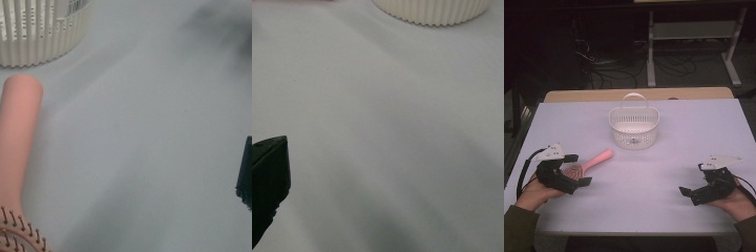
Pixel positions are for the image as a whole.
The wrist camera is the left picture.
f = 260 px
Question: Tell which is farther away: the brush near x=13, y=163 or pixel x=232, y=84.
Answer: Pixel x=232, y=84

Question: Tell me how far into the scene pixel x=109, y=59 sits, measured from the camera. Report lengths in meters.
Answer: Approx. 0.273 meters

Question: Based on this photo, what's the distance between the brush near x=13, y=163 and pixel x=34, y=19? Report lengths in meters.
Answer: Approx. 0.116 meters

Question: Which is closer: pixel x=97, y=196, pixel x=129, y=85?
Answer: Pixel x=97, y=196

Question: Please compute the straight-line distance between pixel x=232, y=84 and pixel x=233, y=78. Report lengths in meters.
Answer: Approx. 0.011 meters

